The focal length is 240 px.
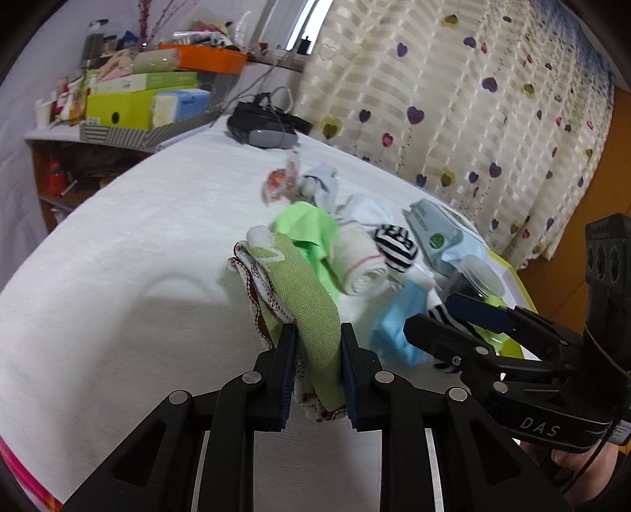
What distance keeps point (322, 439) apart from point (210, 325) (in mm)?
103

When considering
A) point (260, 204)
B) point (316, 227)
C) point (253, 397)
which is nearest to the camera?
point (253, 397)

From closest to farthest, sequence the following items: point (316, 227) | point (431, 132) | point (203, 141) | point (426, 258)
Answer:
point (316, 227) → point (426, 258) → point (203, 141) → point (431, 132)

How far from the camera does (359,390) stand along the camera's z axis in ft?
0.240

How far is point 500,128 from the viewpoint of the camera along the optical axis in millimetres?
566

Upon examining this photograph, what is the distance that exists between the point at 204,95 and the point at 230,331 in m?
0.522

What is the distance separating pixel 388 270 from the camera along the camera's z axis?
230 mm

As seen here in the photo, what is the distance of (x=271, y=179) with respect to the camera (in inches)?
11.03

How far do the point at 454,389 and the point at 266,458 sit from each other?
0.340 ft

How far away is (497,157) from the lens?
0.702 metres

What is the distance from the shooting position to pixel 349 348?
9.5cm

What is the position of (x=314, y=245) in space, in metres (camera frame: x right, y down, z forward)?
(-0.001, -0.019, 0.202)

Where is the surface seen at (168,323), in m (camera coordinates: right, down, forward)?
(-0.096, 0.037, 0.136)

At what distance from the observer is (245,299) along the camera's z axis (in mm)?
175

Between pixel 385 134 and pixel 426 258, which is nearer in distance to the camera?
pixel 426 258

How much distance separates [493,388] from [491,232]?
1.100 metres

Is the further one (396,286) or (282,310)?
(396,286)

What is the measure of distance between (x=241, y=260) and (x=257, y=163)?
0.935ft

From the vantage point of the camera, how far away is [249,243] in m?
0.125

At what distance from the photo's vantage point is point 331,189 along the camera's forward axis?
28.0cm

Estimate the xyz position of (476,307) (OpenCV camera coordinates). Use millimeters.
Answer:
(126, 31, 158)

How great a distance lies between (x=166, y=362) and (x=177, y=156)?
30.7 cm
